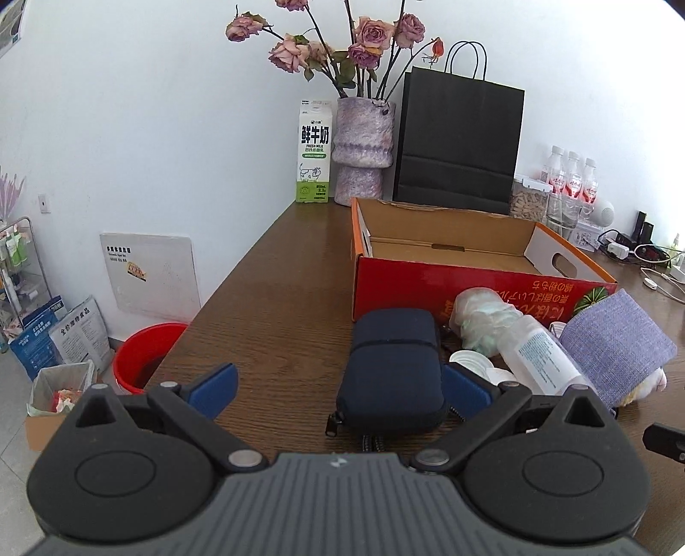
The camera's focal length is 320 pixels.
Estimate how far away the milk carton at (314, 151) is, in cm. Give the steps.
Actual span ≈ 7.0 cm
Opposite edges: (297, 151), (330, 152)
Apparent span = √((330 − 297)² + (152 − 151)²) = 33 px
Distance = focal length × actual span ÷ apparent span = 320 × 7.0 ÷ 33 = 67.9 cm
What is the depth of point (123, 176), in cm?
80.8
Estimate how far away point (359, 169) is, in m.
0.643
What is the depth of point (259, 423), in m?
0.204
